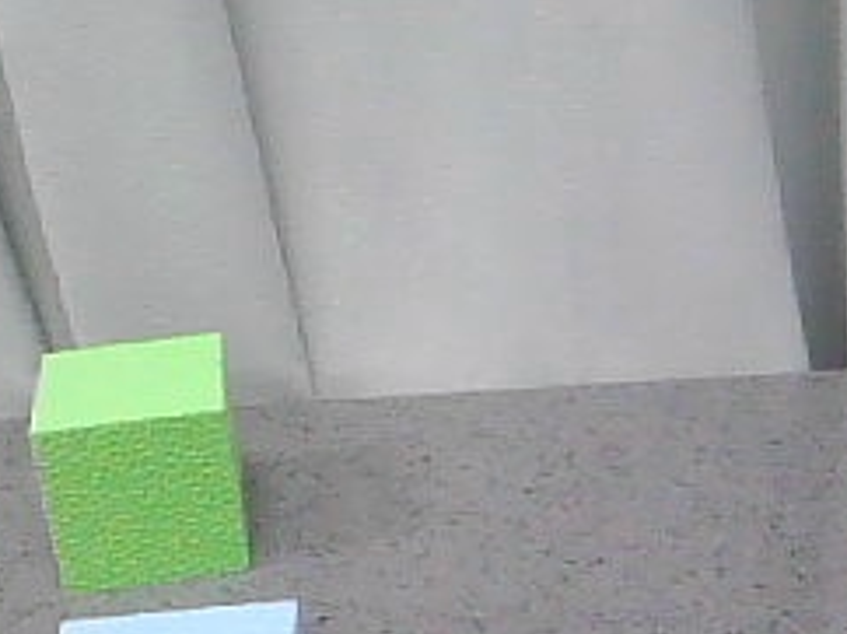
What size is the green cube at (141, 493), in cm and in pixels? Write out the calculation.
Real size ≈ 8.1 cm
Edge pixels: (120, 343), (154, 582)
Size in the image = √((154 − 120)² + (582 − 343)²) = 241 px
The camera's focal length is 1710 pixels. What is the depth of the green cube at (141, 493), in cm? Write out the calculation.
Distance = focal length × real size ÷ size in the image = 1710 × 8.1 ÷ 241 = 57.5 cm
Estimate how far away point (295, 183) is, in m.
0.657
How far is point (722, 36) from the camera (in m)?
0.622
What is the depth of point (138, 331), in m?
0.664
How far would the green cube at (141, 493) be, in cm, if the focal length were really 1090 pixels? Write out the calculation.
Distance = focal length × real size ÷ size in the image = 1090 × 8.1 ÷ 241 = 36.6 cm
